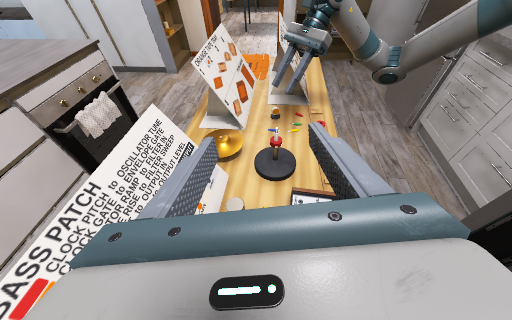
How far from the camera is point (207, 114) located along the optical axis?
878 mm

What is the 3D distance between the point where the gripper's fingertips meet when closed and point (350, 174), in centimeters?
11.1

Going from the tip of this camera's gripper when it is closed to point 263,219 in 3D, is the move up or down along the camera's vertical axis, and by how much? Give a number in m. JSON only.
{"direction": "down", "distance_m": 0.042}

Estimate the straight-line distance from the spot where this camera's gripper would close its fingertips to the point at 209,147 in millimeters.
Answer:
54

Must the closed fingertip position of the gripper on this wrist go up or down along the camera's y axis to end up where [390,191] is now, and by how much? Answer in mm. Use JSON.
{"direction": "down", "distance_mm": 34}

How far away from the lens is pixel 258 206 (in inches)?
22.94

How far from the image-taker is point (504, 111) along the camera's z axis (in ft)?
3.795

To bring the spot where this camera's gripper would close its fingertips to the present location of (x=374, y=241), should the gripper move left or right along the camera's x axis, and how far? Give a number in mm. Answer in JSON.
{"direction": "right", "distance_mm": 30}

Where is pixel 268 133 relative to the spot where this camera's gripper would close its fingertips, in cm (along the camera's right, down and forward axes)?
(4.3, -8.5, 58.7)

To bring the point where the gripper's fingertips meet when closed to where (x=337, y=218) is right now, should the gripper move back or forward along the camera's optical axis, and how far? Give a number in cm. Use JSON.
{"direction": "back", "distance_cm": 13.9}

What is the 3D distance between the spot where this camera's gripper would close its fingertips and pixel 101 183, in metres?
0.311

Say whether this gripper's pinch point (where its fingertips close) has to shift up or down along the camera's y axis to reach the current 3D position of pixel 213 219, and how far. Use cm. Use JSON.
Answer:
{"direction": "down", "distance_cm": 4.3}

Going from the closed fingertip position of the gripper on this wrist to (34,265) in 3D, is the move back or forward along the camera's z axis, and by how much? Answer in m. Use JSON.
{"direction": "forward", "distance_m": 0.052}

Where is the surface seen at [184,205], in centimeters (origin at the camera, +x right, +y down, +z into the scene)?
(-4.4, 2.8, 12.4)

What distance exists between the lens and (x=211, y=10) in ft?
10.783

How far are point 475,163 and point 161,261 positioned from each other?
1.923m

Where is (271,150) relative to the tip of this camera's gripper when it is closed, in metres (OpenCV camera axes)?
(0.048, -0.013, 0.489)

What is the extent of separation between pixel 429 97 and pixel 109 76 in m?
2.509

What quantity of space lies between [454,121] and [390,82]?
119.2 cm

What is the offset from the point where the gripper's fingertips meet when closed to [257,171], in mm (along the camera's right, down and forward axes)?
(-1, 57, 447)
